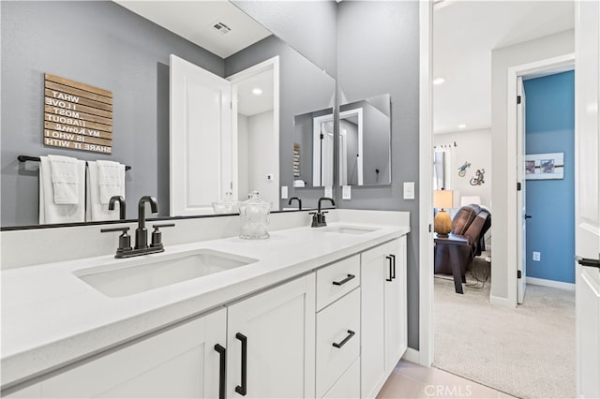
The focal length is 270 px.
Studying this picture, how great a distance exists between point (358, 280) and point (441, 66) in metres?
3.52

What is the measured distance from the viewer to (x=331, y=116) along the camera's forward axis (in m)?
2.25

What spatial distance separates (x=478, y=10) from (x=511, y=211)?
6.28ft

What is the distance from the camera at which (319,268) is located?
964 mm

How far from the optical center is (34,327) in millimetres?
417

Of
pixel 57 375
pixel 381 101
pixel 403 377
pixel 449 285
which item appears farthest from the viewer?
pixel 449 285

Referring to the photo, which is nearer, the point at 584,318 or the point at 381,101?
the point at 584,318

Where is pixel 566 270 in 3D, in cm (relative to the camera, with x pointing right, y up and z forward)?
(318, -84, 327)

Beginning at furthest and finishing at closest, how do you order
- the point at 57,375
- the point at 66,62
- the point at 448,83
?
the point at 448,83, the point at 66,62, the point at 57,375

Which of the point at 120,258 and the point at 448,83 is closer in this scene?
the point at 120,258

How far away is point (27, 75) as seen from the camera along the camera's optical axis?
78cm

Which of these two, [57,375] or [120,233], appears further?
[120,233]

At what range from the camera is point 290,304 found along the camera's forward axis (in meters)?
0.83

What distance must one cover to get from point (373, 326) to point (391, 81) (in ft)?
5.37

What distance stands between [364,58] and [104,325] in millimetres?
2283

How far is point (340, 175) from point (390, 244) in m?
0.86

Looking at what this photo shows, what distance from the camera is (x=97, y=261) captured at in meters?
0.85

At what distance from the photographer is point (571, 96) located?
10.4 ft

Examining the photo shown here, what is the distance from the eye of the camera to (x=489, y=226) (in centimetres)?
436

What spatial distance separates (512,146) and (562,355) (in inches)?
73.7

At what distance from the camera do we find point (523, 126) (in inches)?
115

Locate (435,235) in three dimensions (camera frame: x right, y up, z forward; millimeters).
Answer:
(1723, -459, 3490)

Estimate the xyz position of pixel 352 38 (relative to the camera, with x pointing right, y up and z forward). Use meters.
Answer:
(0.42, 1.30, 2.21)
